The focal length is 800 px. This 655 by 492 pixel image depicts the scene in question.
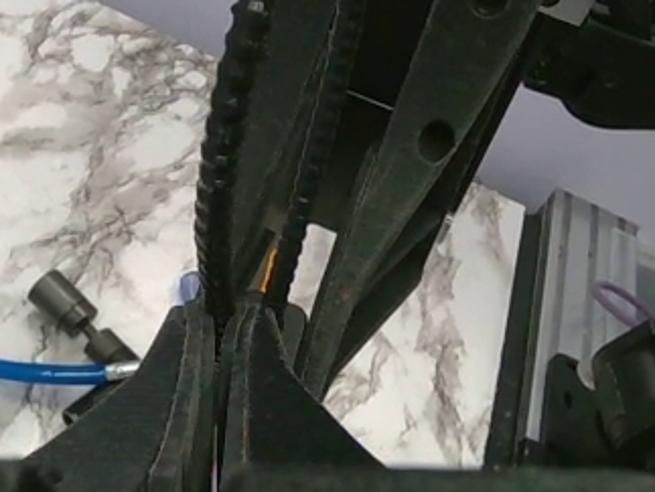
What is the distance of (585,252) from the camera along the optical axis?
30.70 inches

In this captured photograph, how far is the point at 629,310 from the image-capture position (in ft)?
2.45

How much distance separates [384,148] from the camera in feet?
0.60

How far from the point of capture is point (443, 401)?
24.04 inches

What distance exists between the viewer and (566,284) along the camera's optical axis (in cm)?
74.2

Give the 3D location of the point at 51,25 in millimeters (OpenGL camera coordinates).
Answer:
(-258, 207, -719)

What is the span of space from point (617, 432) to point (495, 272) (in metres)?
0.23

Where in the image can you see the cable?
(260,55)

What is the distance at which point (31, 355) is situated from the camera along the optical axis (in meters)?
0.51

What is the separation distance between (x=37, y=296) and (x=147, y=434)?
1.501 feet

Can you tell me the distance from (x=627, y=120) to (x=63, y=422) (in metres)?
0.37

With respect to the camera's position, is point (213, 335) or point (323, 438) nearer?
point (323, 438)

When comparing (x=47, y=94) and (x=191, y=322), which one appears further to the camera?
(x=47, y=94)

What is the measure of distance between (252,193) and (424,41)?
0.171 feet

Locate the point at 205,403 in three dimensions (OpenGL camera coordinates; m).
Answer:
(-0.015, -0.019, -0.096)

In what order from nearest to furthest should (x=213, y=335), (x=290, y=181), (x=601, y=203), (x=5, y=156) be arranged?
(x=213, y=335)
(x=290, y=181)
(x=5, y=156)
(x=601, y=203)

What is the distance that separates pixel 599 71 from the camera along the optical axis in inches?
10.62

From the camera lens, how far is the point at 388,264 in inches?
8.00
